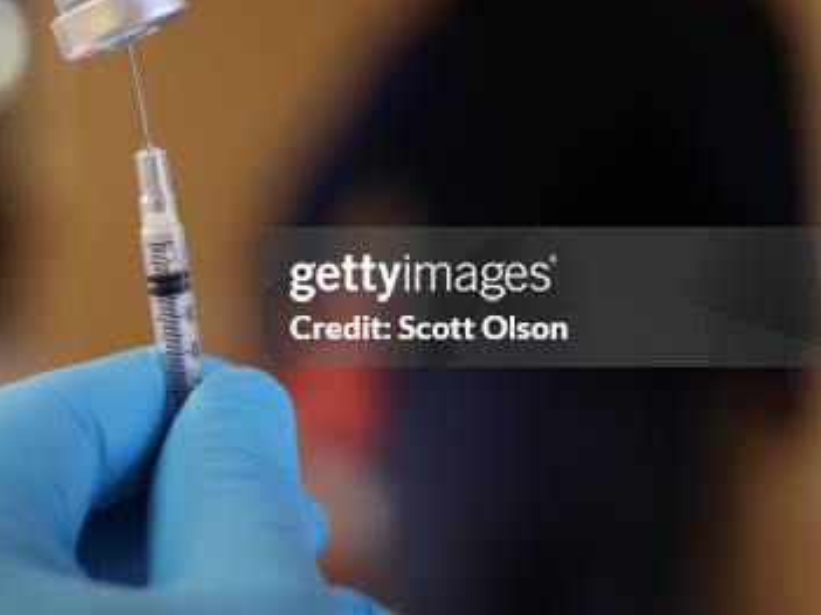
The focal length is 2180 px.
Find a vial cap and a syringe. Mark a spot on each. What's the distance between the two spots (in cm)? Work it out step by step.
Vial cap: at (120, 15), depth: about 32.8 cm
Syringe: at (167, 260), depth: about 33.9 cm
Gap across the image: about 3.8 cm
Depth gap = 33.9 - 32.8 = 1.1 cm
Total distance = sqrt(gap across the image^2 + depth gap^2) = sqrt(3.8^2 + 1.1^2) = 4.0 cm
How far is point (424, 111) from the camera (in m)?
0.395
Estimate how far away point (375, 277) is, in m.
0.397
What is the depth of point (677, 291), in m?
0.395
